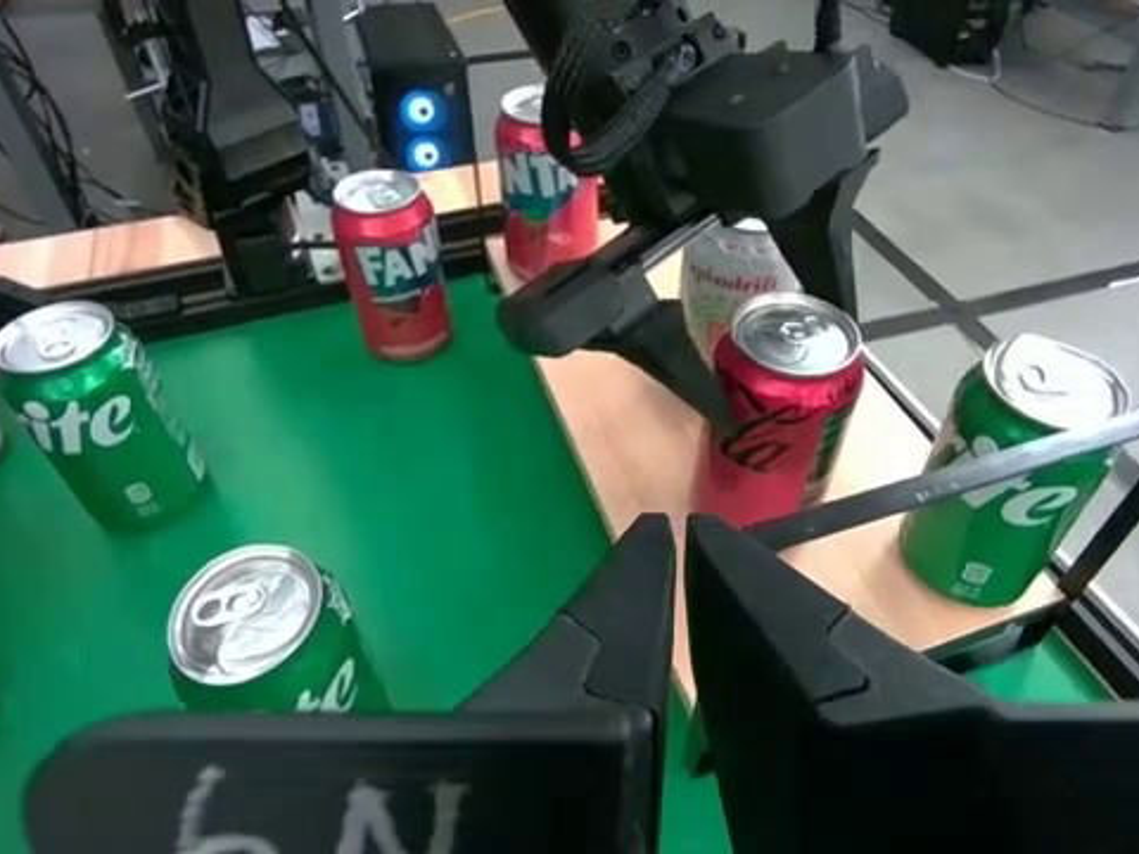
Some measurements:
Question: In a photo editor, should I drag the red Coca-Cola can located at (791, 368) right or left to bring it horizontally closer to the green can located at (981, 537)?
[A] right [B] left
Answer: A

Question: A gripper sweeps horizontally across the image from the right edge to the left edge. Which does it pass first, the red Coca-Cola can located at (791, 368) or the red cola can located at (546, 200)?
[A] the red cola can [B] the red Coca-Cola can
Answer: B

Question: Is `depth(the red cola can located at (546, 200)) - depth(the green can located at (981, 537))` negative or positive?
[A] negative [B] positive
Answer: B

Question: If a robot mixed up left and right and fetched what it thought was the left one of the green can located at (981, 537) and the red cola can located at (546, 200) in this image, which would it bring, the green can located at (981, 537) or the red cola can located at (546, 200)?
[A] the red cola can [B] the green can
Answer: B

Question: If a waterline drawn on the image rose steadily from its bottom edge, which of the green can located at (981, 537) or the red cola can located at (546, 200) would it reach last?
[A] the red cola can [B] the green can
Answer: A

